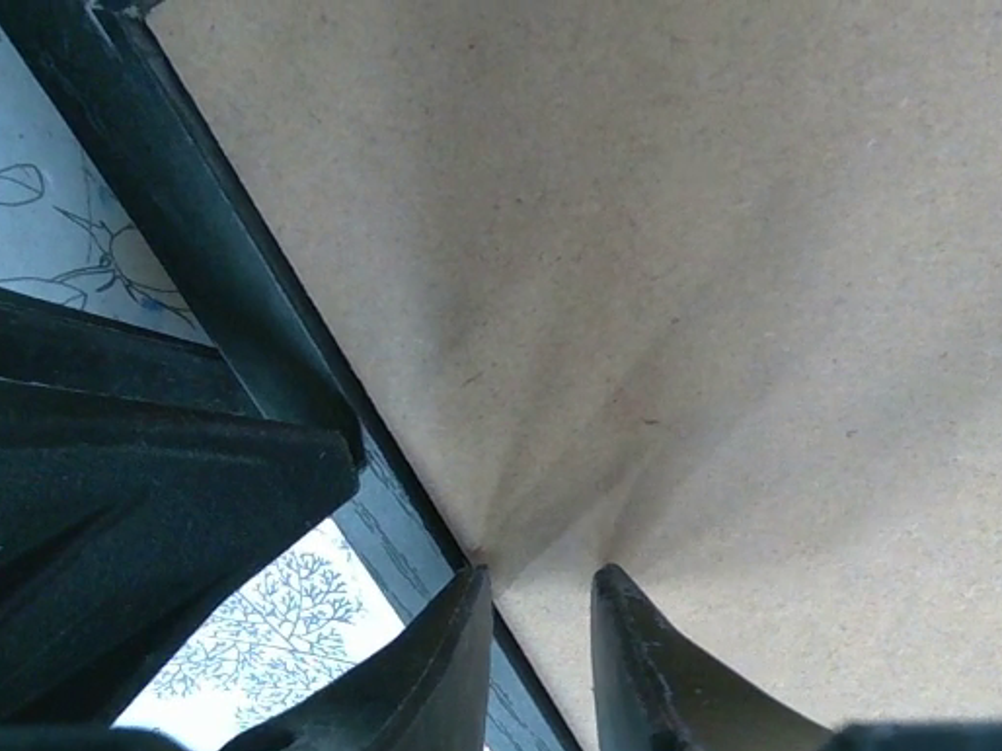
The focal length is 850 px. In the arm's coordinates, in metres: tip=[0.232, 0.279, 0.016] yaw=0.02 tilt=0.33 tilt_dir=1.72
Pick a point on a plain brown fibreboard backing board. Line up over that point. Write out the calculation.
Plain brown fibreboard backing board: pixel (837, 297)
Spot straight below the gripper: (541, 562)
Error right in the image: about 0.045 m
Error up in the image: about 0.050 m
Image right, in the arm's axes = (cos(yaw), sin(yaw)) = (cos(0.02), sin(0.02)) = (1.000, 0.020)
Image up, in the arm's axes = (-sin(yaw), cos(yaw)) = (-0.020, 1.000)
Move = error right * image right + error up * image up = 0.045 * (1.000, 0.020) + 0.050 * (-0.020, 1.000) = (0.044, 0.051) m
Target = tip + move = (0.232, 0.279) + (0.044, 0.051) = (0.276, 0.330) m
Length of the move = sqrt(0.044^2 + 0.051^2) = 0.067 m
Lined up already (within 0.02 m)? 0.067 >= 0.02, so no
